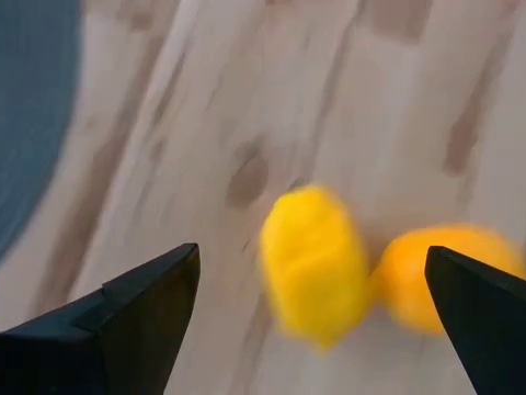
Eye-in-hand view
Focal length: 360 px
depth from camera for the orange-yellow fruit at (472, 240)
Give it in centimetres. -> Approximately 14.9 centimetres
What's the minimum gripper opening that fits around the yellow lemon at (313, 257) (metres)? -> Approximately 0.042 metres
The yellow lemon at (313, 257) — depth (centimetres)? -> Approximately 14.0 centimetres
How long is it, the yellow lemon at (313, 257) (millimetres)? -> Approximately 64 millimetres
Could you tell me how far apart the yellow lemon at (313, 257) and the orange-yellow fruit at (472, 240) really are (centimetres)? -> Approximately 6.9 centimetres
